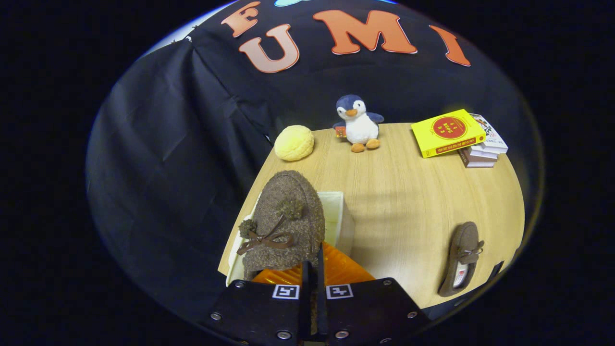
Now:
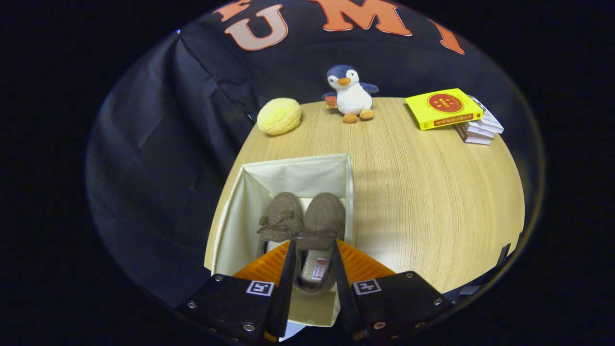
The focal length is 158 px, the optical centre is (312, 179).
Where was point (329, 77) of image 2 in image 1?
[338, 108]
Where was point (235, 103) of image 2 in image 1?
[254, 124]
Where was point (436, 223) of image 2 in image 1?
[427, 247]
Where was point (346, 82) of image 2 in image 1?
[353, 114]
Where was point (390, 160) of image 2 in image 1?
[390, 189]
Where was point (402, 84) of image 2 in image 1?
[409, 106]
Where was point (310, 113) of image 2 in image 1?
[322, 141]
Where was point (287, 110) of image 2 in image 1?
[301, 140]
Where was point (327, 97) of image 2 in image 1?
[337, 127]
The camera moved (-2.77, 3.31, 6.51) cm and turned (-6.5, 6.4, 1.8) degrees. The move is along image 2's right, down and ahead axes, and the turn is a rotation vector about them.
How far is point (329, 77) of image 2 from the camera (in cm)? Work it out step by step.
In image 1: (338, 108)
Lens distortion: too large to triangulate
Depth ≈ 38.6 cm
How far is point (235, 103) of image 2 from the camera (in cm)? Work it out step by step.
In image 1: (254, 124)
Lens distortion: too large to triangulate
Depth ≈ 79.4 cm
